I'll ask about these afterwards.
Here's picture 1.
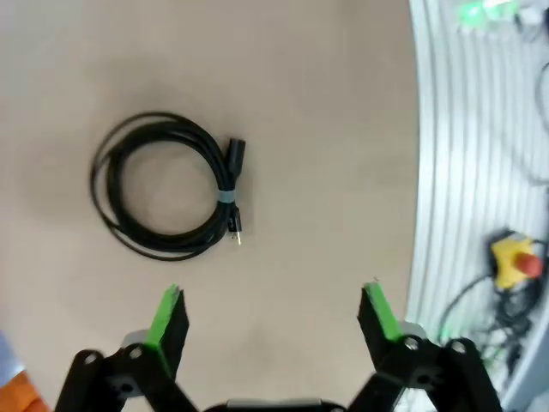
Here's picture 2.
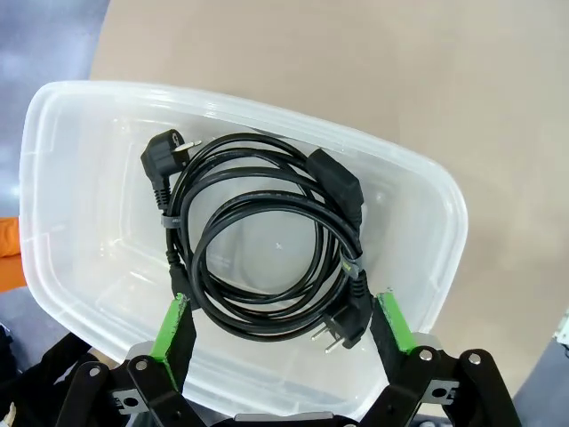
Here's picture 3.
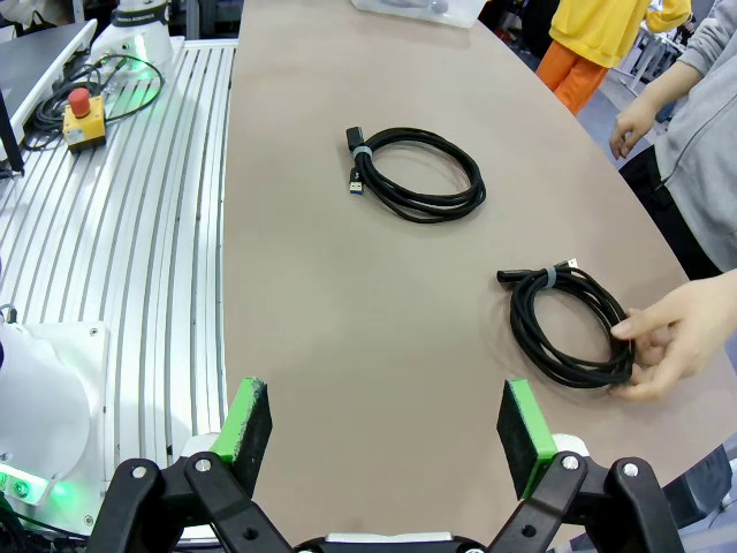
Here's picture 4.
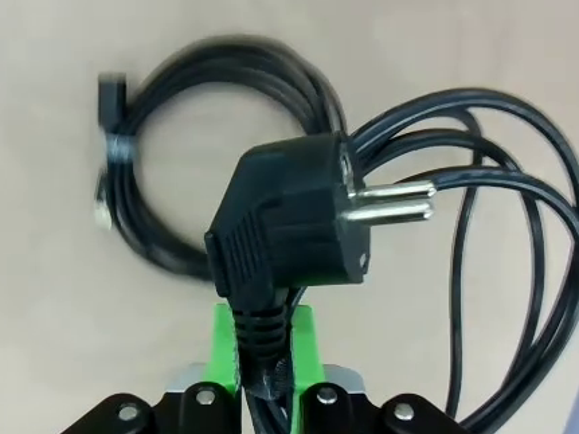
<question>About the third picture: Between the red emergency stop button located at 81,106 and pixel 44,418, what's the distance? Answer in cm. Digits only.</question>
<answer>51.3</answer>
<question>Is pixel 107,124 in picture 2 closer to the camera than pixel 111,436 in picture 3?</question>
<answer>Yes</answer>
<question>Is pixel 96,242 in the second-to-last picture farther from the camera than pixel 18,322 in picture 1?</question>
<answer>Yes</answer>
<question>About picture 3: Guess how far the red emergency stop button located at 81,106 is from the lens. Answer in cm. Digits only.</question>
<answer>52.3</answer>
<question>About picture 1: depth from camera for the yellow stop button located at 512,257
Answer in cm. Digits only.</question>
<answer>41.8</answer>
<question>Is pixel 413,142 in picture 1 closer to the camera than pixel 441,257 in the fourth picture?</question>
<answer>Yes</answer>
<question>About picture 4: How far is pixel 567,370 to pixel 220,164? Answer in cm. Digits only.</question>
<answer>40.1</answer>
